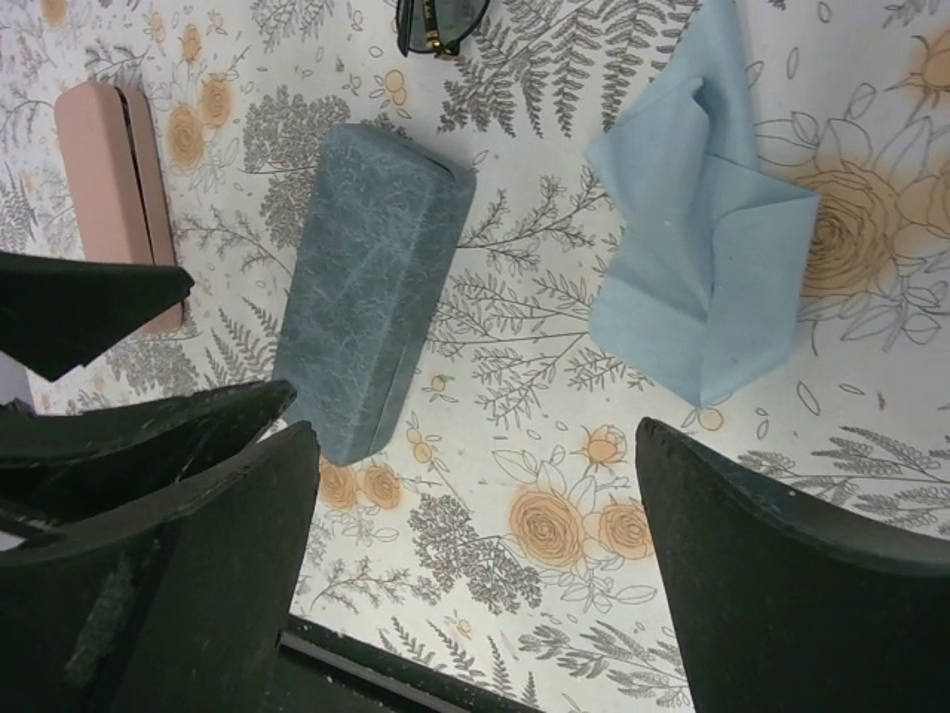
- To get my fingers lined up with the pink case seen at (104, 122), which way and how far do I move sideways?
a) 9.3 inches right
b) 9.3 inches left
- b)
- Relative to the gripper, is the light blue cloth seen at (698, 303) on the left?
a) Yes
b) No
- b)
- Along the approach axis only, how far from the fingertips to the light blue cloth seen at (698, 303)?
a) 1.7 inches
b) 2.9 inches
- b)
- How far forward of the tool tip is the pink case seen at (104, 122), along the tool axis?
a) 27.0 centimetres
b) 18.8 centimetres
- a)
